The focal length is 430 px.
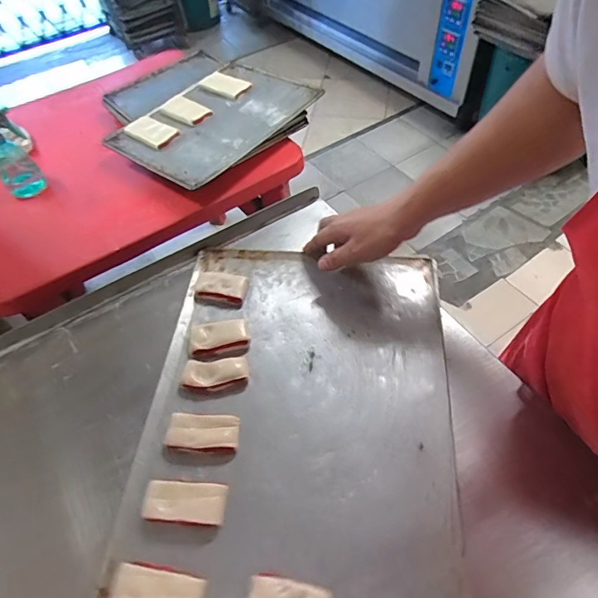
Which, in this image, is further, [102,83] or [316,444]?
[102,83]

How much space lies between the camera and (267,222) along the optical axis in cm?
66.4

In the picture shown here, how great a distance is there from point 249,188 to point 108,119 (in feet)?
1.705

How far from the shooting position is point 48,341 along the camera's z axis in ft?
1.828

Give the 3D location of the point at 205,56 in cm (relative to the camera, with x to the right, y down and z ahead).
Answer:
(-28.3, -73.5, 130.5)

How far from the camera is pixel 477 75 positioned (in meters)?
1.975

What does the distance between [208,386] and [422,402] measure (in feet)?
0.788

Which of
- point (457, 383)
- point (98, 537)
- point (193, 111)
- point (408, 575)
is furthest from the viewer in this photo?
point (193, 111)

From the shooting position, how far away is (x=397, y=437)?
45.0cm

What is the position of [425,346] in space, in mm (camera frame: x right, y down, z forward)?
(149, 56, 504)

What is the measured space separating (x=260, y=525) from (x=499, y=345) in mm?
1254

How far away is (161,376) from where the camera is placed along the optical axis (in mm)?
508

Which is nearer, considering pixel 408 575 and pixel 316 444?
pixel 408 575

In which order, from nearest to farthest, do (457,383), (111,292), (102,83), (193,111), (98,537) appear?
1. (98,537)
2. (457,383)
3. (111,292)
4. (193,111)
5. (102,83)

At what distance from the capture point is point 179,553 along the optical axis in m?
0.402

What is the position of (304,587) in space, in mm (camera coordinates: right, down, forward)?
(5, 248, 369)

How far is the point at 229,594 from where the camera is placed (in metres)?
0.378

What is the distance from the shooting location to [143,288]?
1.983 ft

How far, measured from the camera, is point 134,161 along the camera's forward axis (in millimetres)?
1024

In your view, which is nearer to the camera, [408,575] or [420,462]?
[408,575]

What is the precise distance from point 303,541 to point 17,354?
421 millimetres

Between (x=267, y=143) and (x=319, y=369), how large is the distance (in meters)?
0.709

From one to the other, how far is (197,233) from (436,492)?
770 mm
